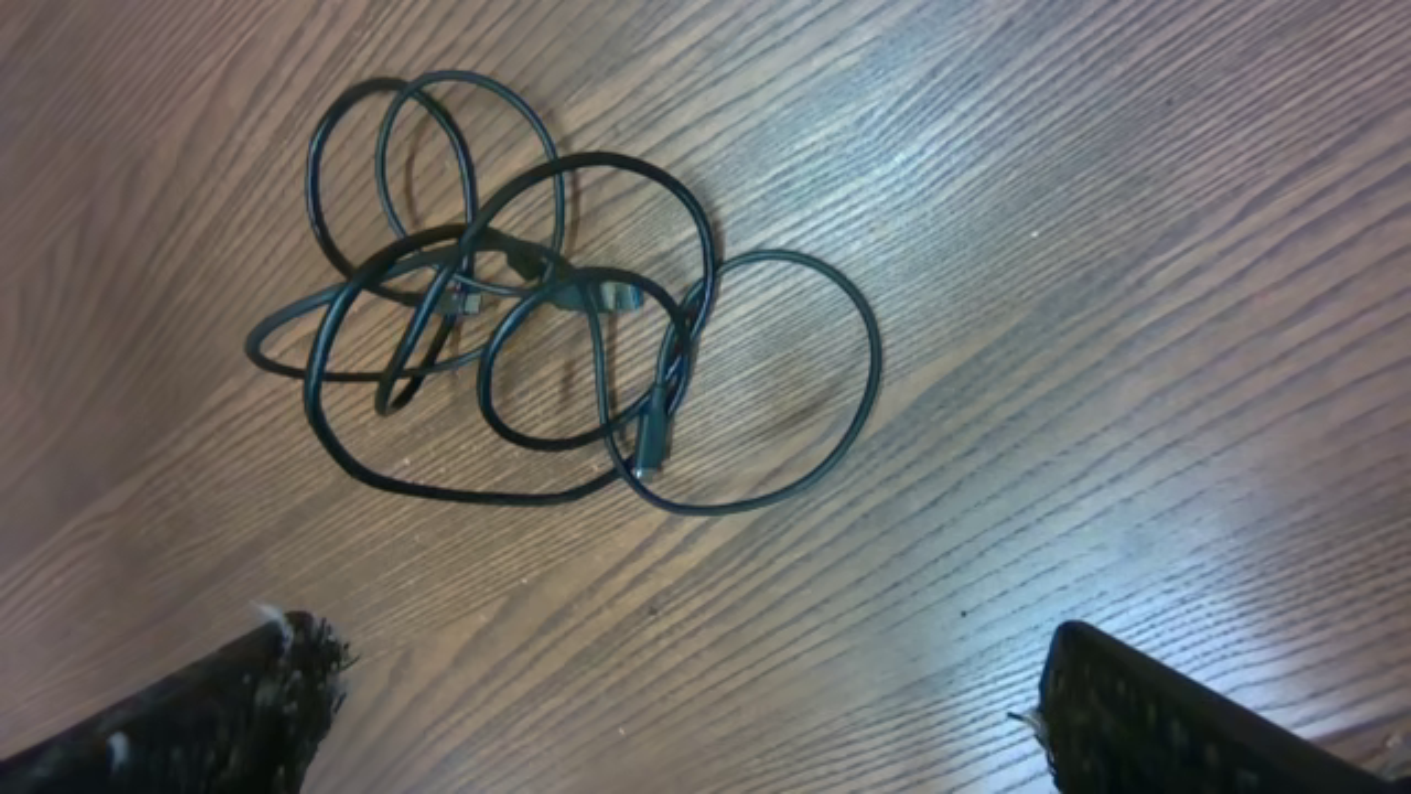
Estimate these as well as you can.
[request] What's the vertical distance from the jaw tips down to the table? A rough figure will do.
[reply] I'd estimate 20 centimetres.
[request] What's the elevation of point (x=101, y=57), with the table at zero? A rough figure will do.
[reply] Its height is 0 centimetres.
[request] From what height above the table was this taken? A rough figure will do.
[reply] It's 28 centimetres up.
